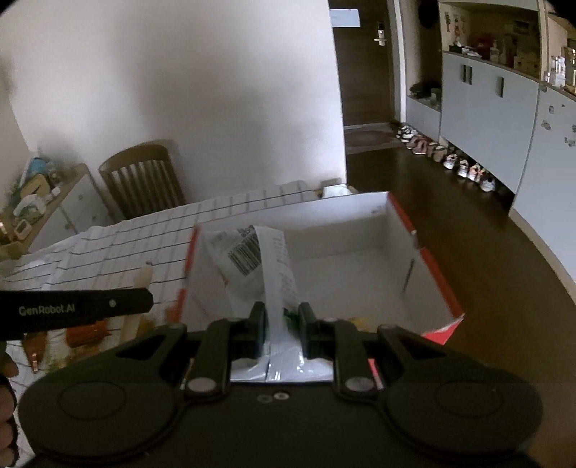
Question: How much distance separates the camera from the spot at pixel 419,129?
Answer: Its depth is about 228.2 cm.

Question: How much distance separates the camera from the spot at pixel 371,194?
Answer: Its depth is about 34.9 cm.

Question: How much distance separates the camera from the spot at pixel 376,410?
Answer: Its depth is about 4.7 cm.

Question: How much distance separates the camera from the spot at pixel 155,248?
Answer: Its depth is about 51.5 cm.

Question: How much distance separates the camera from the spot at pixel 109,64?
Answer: Its depth is about 77.7 cm.

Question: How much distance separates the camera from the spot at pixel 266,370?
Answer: Its depth is about 12.6 cm.

